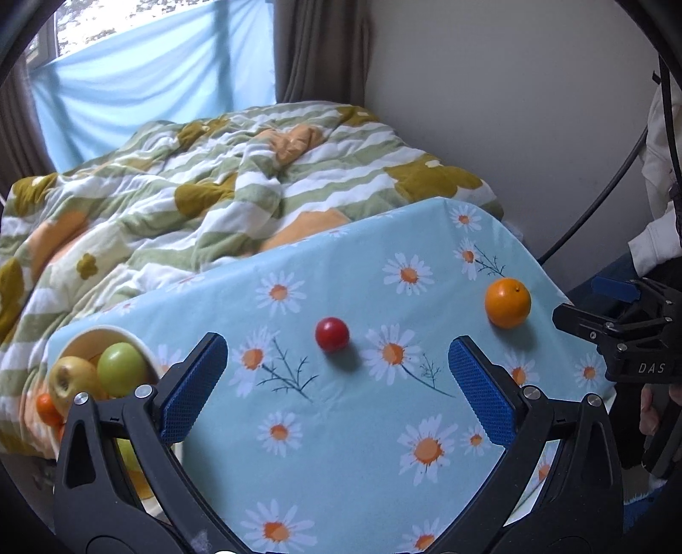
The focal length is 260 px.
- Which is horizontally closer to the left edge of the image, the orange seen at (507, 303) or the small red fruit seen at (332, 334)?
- The small red fruit.
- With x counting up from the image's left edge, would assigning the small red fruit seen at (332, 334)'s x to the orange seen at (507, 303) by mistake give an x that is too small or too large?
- Too small.
